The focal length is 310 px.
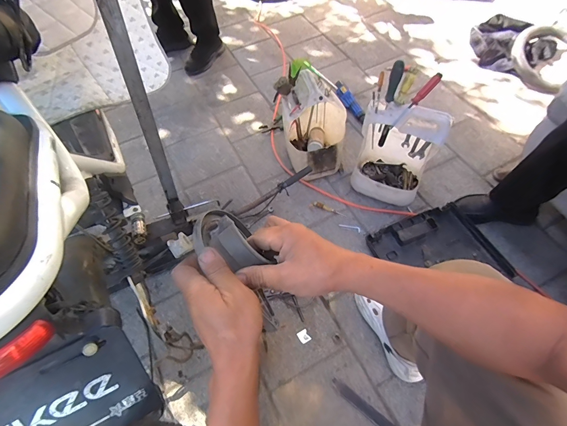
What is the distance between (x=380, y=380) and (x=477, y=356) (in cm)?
54.7

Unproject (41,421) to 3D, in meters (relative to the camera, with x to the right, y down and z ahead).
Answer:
(-0.244, 0.210, 0.308)

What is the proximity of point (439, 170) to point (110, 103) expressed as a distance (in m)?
1.21

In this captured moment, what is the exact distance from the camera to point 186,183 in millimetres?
1174

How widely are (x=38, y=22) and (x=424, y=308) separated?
107.3 cm

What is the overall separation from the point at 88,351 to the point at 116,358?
0.100 ft

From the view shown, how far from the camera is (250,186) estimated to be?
1.12 meters

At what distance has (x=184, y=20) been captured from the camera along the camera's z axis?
168.5 centimetres

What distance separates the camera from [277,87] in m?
0.98

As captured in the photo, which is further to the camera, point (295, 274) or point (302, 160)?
point (302, 160)

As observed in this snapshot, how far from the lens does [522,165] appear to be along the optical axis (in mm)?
862

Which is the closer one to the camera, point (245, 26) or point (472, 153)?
point (472, 153)

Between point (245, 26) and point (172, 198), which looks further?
point (245, 26)

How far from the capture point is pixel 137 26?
1.06 meters

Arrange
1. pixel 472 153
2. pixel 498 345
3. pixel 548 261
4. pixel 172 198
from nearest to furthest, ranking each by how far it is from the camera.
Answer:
pixel 498 345, pixel 172 198, pixel 548 261, pixel 472 153

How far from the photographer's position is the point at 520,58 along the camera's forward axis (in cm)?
167.4

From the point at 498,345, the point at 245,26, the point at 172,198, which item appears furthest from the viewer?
the point at 245,26

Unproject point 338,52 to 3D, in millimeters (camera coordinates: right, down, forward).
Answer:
(295, -860, 1638)

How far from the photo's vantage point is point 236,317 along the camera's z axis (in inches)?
12.38

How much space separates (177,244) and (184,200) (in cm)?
83.0

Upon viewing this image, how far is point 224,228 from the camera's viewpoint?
0.36 metres

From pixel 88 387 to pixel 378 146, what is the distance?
103.2 cm

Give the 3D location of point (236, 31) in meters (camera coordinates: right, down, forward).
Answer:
(-0.283, -1.103, 1.857)
